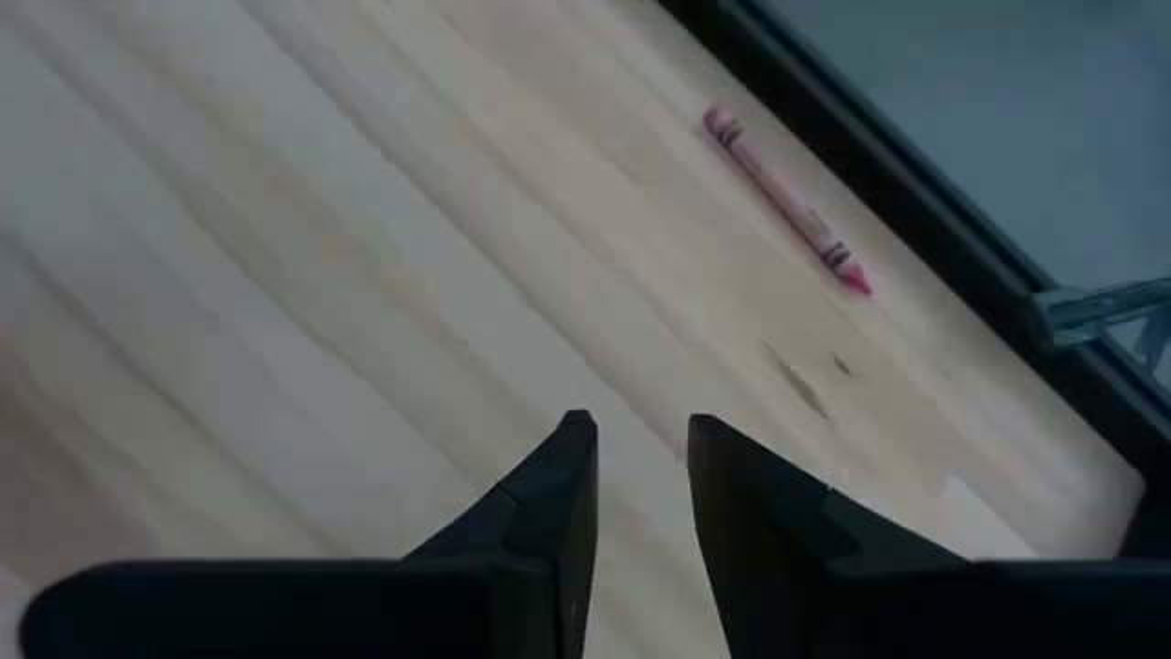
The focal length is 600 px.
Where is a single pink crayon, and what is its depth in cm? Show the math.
Location: (787, 198)
Edge pixels: (708, 109), (871, 294)
Size in pixels = sqrt((871 - 708)^2 + (294 - 109)^2) = 247 px
Physical size ≈ 9.2 cm
Distance = focal length * physical size / size in pixels = 600 * 9.2 / 247 = 22.3 cm
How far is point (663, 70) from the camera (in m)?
0.23
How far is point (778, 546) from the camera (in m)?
0.07
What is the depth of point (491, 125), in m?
0.20
